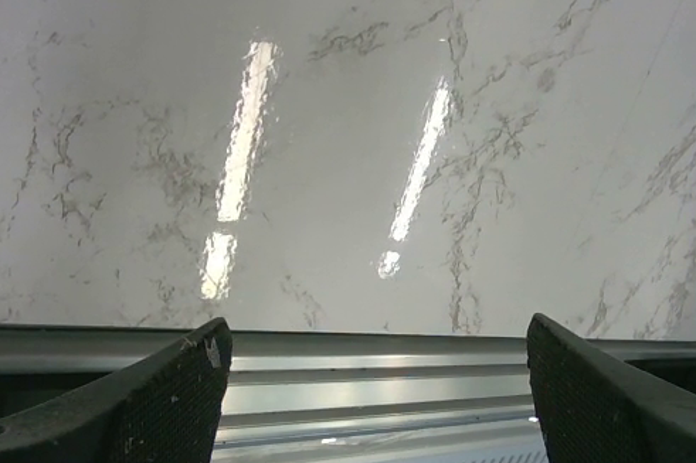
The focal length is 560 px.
- Is the metal rail seen at (374, 392) left or right of the gripper, and by how much?
- left: 3 mm
- What's the z-distance of the metal rail seen at (374, 392) from the camera?
- 356 mm
